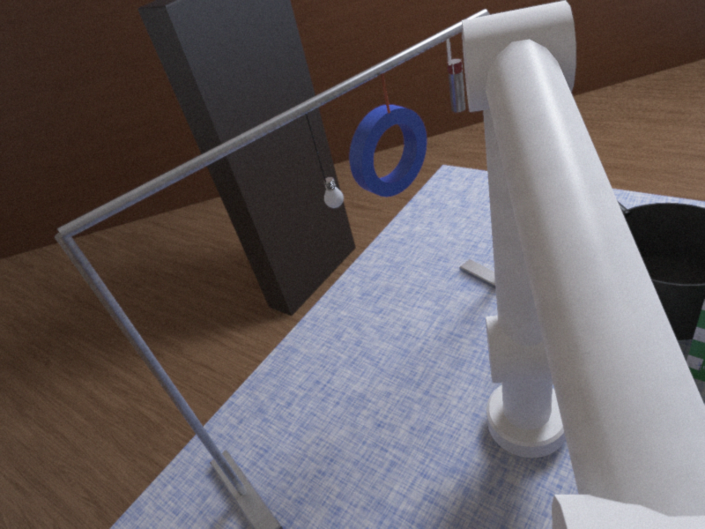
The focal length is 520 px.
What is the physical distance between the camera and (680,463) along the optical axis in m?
0.206

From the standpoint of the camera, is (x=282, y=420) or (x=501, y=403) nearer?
(x=501, y=403)

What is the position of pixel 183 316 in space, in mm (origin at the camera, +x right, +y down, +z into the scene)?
(-758, 232, 2331)

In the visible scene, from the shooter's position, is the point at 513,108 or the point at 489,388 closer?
the point at 513,108

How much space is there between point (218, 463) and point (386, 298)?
43.8 centimetres

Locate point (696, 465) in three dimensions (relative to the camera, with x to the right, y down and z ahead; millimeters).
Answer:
(136, 80, 206)

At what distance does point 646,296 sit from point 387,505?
0.528 m

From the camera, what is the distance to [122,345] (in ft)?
7.439

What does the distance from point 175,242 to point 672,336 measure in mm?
2814

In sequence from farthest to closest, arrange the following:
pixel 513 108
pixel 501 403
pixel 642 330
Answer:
pixel 501 403 > pixel 513 108 > pixel 642 330

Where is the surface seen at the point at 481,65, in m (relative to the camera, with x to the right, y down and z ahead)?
(0.111, -0.171, 0.447)

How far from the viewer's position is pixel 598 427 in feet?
0.751

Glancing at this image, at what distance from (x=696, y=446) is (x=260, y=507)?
619 millimetres

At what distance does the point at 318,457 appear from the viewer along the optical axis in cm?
76.1

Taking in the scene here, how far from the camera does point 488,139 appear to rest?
505mm

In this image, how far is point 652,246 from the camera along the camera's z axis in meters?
0.905

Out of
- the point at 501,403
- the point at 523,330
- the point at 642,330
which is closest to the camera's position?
the point at 642,330

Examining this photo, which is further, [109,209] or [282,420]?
[282,420]

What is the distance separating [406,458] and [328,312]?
1.116 ft

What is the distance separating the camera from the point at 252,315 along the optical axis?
88.05 inches

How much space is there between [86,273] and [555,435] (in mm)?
583

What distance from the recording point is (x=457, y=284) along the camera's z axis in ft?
3.198

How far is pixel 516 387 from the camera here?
63.8 centimetres
